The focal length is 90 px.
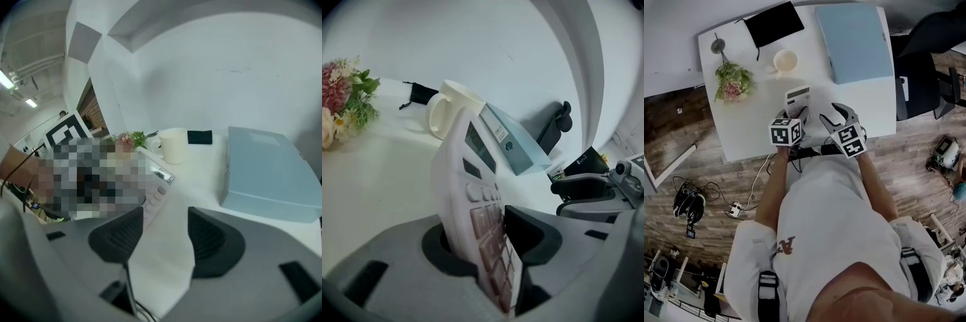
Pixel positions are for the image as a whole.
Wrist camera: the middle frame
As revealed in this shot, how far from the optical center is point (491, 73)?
326 mm

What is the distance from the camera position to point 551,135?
669 mm

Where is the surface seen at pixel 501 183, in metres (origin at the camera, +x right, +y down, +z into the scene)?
(0.036, 0.046, 0.188)

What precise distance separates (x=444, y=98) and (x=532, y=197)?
277mm

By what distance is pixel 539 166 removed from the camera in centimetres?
24.8

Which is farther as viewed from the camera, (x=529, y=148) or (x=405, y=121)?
(x=529, y=148)

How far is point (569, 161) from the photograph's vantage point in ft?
6.228

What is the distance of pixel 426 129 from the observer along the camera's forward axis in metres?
0.167

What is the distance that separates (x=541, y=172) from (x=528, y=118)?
1.369 ft

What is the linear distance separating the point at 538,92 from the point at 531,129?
0.963ft

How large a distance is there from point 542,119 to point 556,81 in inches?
11.62

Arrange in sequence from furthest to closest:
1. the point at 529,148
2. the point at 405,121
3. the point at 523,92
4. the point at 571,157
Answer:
the point at 571,157, the point at 523,92, the point at 529,148, the point at 405,121

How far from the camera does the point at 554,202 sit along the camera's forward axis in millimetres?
271

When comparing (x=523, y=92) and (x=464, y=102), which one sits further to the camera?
(x=523, y=92)

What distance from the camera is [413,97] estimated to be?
7.59 inches

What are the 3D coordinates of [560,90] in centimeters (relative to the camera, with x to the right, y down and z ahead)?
(52.3, -48.4, 43.7)

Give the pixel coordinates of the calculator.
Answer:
[471, 183]

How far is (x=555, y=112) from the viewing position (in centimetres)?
58.9
